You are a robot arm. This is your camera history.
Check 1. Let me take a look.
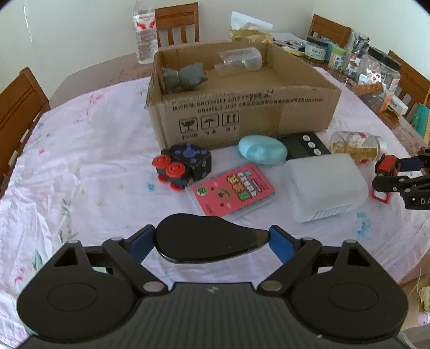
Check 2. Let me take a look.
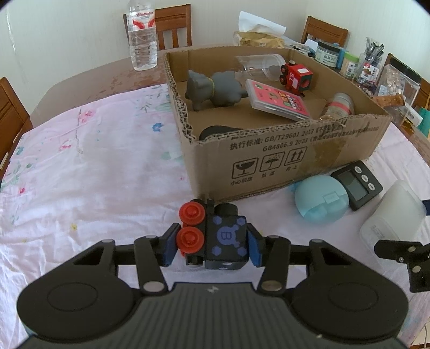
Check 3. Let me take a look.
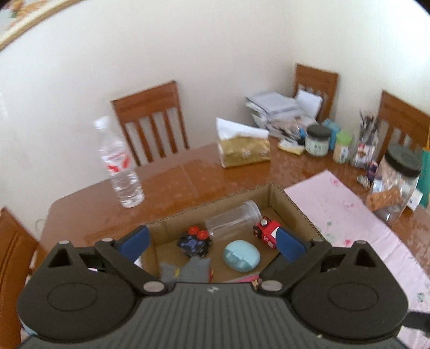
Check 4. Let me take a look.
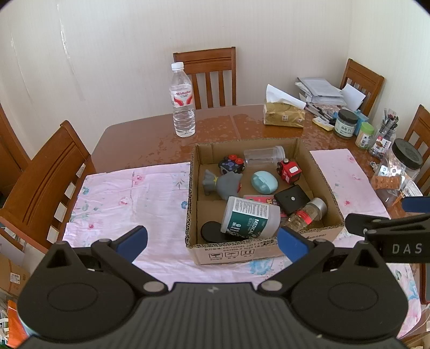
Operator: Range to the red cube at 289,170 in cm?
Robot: 37.5 centimeters
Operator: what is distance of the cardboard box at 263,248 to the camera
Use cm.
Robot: 28.3 centimeters
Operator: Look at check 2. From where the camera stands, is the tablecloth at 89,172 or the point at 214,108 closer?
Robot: The tablecloth at 89,172
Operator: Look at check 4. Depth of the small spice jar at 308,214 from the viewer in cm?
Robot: 30.6 centimeters
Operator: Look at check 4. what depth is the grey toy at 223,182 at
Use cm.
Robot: 37.7 centimeters
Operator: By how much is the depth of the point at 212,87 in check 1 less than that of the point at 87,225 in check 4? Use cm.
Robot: 5.1 centimeters
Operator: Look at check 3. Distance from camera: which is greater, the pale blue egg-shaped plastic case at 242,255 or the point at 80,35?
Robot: The point at 80,35
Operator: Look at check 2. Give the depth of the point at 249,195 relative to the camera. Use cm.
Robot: 18.2 centimeters
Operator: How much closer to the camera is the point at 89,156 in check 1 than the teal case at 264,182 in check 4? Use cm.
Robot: 14.5 centimeters
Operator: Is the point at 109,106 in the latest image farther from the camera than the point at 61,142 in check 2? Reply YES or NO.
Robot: YES
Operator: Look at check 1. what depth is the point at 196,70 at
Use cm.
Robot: 29.2 centimeters
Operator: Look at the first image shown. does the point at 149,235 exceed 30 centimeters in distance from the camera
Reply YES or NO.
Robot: NO
